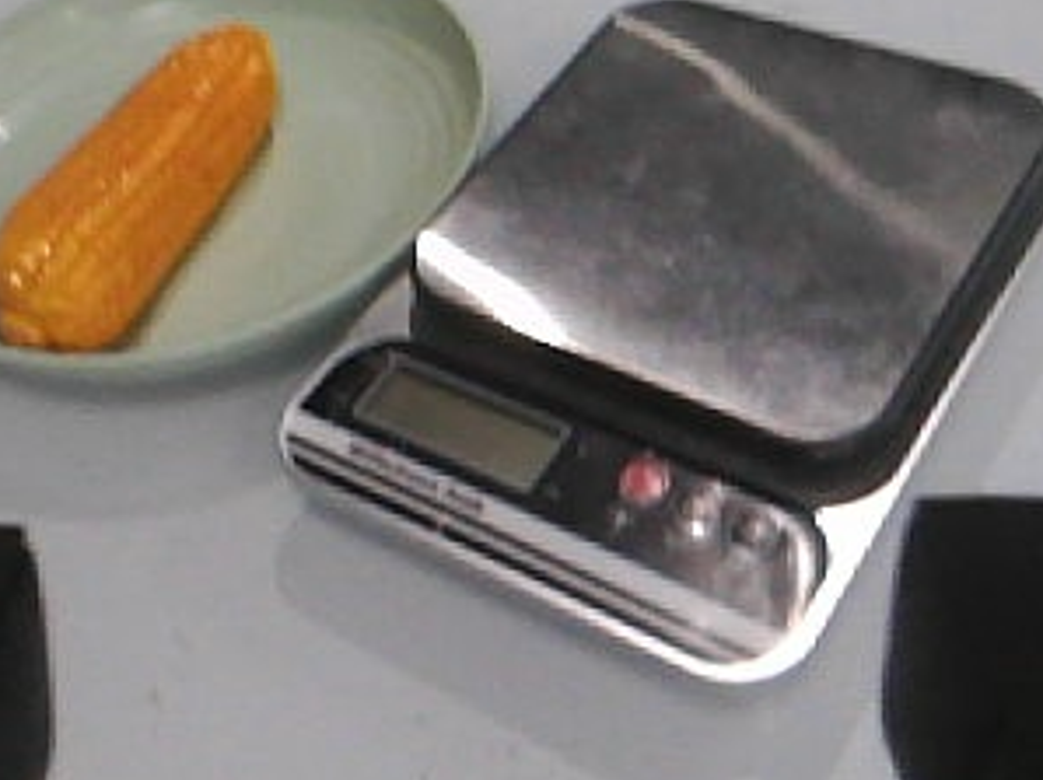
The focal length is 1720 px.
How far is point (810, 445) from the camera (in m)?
0.395
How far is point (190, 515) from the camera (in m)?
0.455
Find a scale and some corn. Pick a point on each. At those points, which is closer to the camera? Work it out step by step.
Scale: at (652, 379), depth ≈ 41.6 cm
Corn: at (113, 215), depth ≈ 48.4 cm
Depths: 41.6 < 48.4
Closer: scale
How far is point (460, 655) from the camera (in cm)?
41.0
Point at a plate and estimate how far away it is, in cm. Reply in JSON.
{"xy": [379, 120], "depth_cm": 55.6}
